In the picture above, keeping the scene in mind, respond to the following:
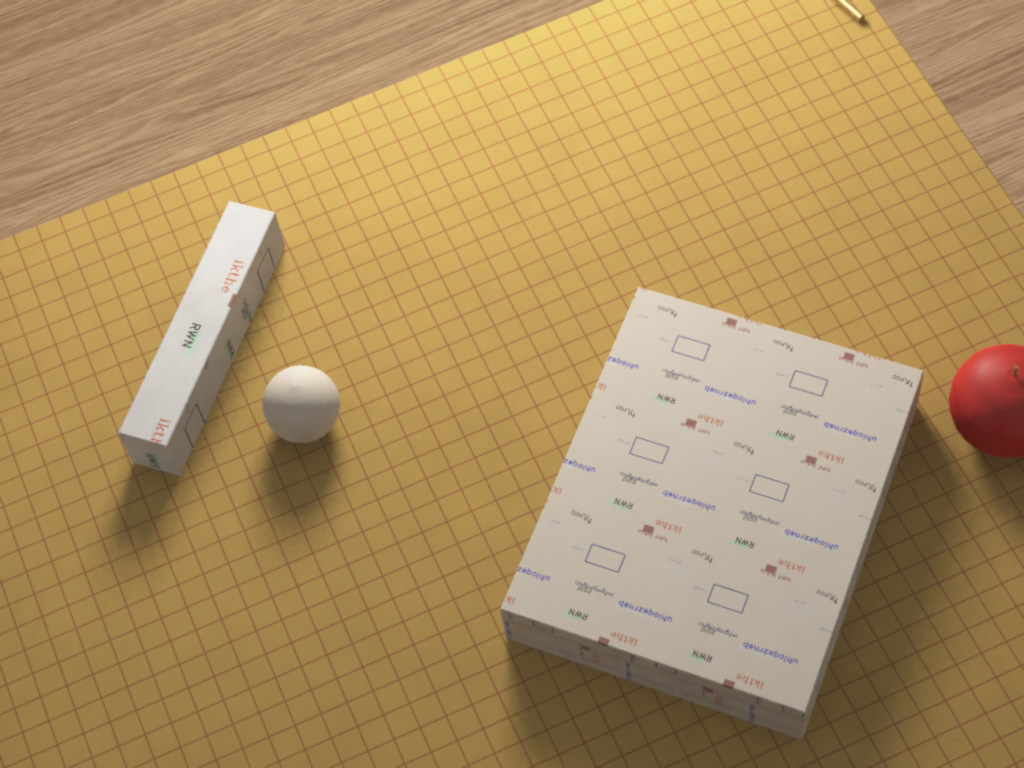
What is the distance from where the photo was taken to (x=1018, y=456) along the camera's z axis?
4.563 feet

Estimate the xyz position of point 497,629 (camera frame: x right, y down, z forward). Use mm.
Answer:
(-10, 164, 1383)

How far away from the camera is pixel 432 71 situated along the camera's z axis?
162.0 cm

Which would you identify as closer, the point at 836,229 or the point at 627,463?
the point at 627,463

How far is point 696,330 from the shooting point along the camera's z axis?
142.9 centimetres

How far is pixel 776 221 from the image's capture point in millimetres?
1526

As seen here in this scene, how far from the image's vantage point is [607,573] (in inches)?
52.89

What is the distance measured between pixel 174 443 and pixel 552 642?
30.1 cm

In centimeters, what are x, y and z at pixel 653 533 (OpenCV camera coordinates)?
(9.3, 9.8, 135.5)

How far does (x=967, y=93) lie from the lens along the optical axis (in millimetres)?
2400

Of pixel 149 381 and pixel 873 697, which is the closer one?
pixel 873 697

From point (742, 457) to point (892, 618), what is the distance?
0.474 feet

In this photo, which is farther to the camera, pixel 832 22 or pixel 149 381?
pixel 832 22

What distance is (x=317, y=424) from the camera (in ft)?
4.691

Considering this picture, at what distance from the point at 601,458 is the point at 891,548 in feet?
0.670

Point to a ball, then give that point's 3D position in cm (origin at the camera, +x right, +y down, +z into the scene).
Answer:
[301,404], at (-14.5, 1.4, 142.2)

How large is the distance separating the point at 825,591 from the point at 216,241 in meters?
0.508

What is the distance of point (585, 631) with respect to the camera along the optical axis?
132.5cm
